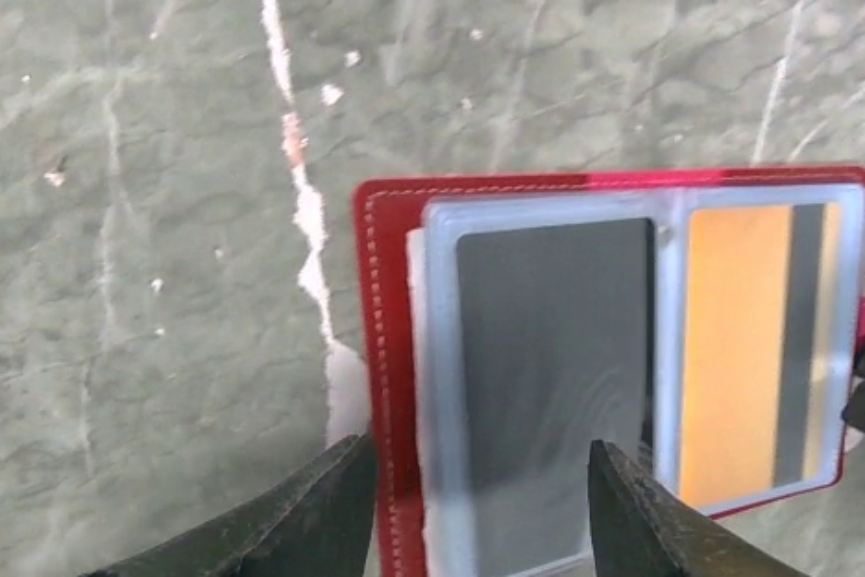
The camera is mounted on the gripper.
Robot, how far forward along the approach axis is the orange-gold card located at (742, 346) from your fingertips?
2.1 in
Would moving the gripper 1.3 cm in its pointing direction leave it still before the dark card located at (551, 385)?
yes
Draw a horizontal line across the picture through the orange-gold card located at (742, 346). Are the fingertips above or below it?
below
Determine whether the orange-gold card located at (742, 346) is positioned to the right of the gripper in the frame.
yes
